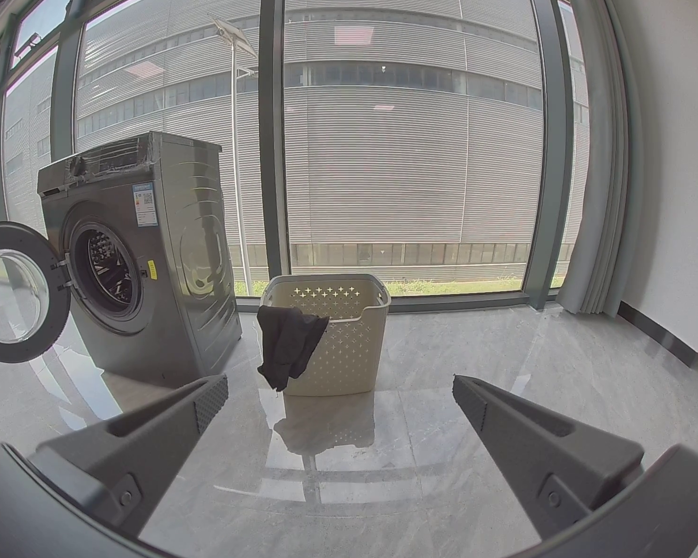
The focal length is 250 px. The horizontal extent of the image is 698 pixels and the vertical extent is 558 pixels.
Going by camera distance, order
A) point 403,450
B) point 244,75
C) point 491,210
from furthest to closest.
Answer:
point 491,210 → point 244,75 → point 403,450

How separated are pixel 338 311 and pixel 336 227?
44.4 centimetres

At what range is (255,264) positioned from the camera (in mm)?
1220

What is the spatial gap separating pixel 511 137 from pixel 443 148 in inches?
16.32

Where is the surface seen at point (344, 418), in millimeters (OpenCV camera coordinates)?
(-8, 440, 721)

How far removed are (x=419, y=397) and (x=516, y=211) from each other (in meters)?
1.11

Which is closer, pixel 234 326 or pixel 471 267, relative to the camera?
pixel 234 326

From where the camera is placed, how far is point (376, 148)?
1.03 meters

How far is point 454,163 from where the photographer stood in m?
1.07

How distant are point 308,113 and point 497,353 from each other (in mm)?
1358

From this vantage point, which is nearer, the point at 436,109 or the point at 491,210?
the point at 436,109

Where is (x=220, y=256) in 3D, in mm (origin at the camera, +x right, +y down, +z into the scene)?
(-488, -81, 861)

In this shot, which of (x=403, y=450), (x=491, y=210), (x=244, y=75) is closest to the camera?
(x=403, y=450)

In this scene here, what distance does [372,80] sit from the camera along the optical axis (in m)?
0.90

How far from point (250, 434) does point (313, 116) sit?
1.25m

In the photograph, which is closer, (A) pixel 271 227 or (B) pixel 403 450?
(B) pixel 403 450

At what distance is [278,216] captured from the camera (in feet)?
3.34

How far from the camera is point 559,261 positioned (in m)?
1.23

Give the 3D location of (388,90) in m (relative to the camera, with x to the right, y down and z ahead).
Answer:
(0.192, -0.852, 0.919)

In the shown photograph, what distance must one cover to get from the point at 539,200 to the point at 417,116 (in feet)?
2.83

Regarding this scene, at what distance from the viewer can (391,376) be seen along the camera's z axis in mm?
891

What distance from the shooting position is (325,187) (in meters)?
1.09

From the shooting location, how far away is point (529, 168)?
1.09 metres
